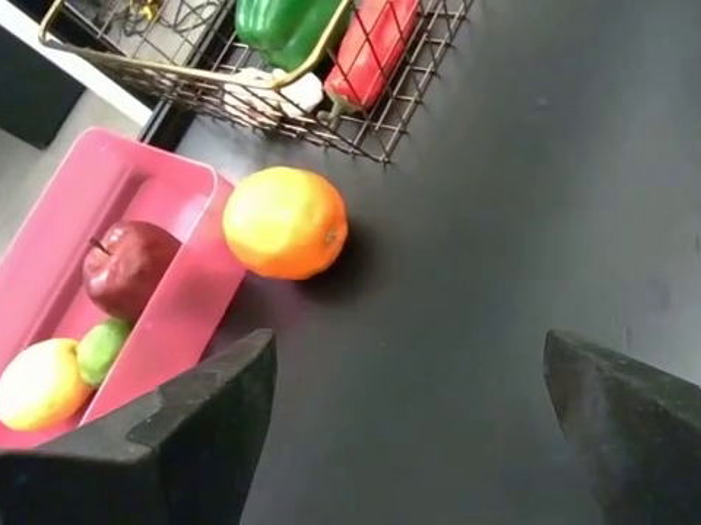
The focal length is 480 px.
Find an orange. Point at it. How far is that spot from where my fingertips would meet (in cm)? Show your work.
Where the fingertips would meet: at (413, 349), depth ≈ 11.0 cm
Orange: at (284, 220), depth ≈ 27.1 cm
Forward = object depth - fingertip depth = 27.1 - 11.0 = 16.1 cm
Right of the fingertips ≈ -5.9 cm
Down from the fingertips ≈ -4.5 cm
Distance = √(forward² + right² + down²) = √(16.1² + (-5.9)² + (-4.5)²) = 17.7 cm
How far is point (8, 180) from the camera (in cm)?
237.5
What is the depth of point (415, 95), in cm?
33.9
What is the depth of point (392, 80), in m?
0.35
